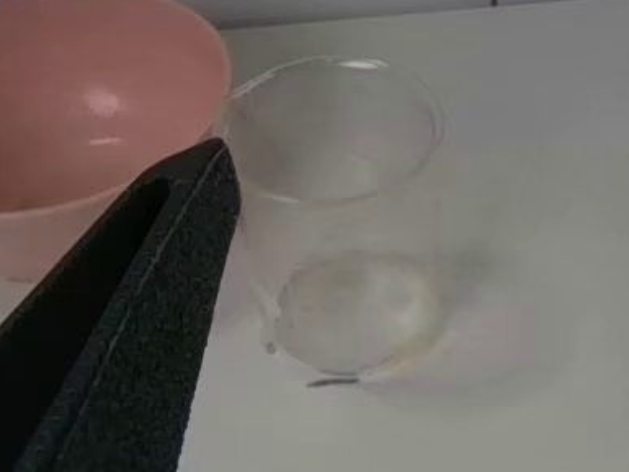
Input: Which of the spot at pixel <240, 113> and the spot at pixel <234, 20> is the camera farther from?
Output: The spot at pixel <234, 20>
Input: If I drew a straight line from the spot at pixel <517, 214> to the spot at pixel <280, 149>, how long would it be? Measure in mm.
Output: 116 millimetres
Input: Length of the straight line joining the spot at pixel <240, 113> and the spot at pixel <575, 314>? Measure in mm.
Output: 160 millimetres
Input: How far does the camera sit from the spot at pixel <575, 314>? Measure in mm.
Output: 439 millimetres
